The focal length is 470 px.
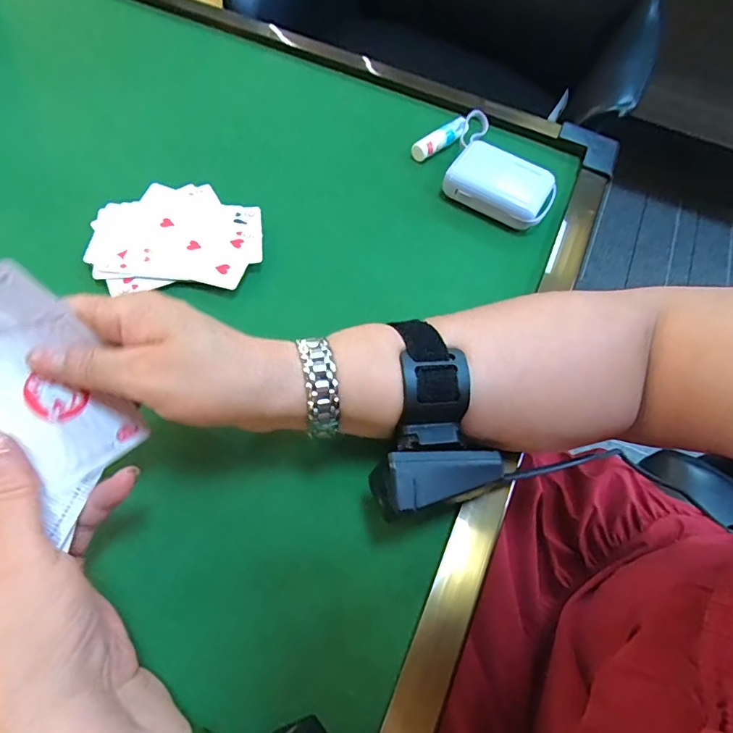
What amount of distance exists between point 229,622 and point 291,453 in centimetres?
9.6

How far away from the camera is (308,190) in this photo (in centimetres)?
39.2

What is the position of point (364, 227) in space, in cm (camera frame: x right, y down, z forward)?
(-0.1, -11.2, 37.9)

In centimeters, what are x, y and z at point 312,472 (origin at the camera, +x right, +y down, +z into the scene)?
(-3.3, 6.5, 28.8)

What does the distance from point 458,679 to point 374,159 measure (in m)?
0.430

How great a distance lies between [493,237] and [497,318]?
0.162m

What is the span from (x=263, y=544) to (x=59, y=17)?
22.54 inches

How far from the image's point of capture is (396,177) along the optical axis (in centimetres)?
41.6

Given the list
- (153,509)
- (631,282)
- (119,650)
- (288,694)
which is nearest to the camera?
(119,650)

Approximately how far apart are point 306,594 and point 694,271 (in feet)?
5.250

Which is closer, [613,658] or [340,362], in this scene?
[340,362]

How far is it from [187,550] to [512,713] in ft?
0.894

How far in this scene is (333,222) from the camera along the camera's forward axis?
376 millimetres

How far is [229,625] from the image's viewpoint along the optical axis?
0.249 meters

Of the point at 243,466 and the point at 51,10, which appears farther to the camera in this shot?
the point at 51,10

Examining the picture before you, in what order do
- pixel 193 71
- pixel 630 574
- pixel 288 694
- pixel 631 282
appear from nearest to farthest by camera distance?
pixel 288 694 → pixel 630 574 → pixel 193 71 → pixel 631 282

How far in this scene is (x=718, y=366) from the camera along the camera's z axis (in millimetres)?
223

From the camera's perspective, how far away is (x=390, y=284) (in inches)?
14.41

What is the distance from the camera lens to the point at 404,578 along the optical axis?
10.55 inches

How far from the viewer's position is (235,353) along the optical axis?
22.2cm

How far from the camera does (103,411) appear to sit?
0.803ft

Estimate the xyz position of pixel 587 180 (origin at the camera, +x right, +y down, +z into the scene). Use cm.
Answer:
(20.9, -17.6, 44.4)

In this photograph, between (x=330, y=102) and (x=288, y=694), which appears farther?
(x=330, y=102)
